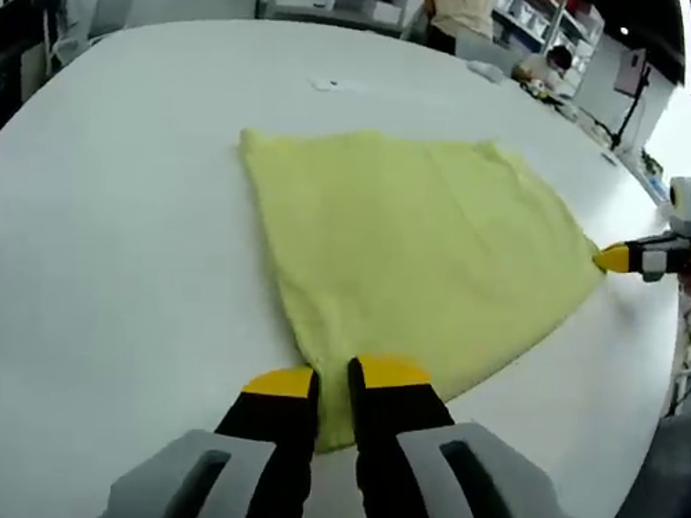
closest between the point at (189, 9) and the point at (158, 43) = point at (158, 43)
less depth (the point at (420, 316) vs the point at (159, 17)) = point at (420, 316)
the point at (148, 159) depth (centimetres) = 18.5
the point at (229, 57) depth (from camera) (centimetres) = 35.8
